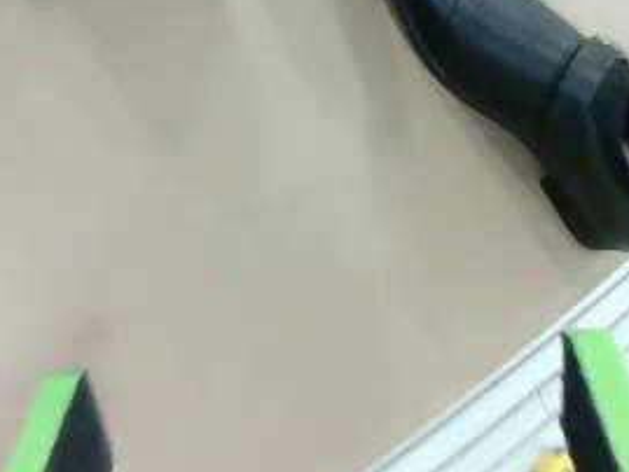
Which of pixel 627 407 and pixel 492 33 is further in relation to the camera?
pixel 492 33

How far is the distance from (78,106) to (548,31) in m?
0.269

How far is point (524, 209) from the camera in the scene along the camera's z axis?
0.538 metres

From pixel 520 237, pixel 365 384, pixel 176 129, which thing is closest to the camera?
pixel 176 129

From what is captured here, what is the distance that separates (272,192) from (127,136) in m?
0.084

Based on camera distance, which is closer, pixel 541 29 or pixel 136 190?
pixel 136 190

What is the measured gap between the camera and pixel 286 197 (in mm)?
459

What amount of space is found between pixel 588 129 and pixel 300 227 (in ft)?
0.558

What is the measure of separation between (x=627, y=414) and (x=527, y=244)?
0.433 metres

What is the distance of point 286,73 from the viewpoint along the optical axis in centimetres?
46.4

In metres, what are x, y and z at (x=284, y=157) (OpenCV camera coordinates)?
(-0.016, -0.042, 0.459)

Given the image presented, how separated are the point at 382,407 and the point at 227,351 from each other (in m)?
0.099

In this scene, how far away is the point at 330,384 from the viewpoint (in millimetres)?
462

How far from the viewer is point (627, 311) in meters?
0.769

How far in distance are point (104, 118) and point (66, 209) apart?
0.050 m

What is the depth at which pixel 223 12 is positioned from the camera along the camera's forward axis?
448 mm

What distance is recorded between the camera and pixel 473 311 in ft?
1.677

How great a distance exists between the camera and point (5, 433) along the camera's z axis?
1.242 ft

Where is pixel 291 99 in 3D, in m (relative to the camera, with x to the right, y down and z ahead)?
(-0.013, -0.075, 0.464)

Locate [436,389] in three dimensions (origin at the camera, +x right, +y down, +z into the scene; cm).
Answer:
(7.1, 9.1, 49.4)

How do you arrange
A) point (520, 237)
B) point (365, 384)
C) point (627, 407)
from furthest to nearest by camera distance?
point (520, 237), point (365, 384), point (627, 407)

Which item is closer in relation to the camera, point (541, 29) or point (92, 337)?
point (92, 337)

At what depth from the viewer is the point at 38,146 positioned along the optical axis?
397 mm
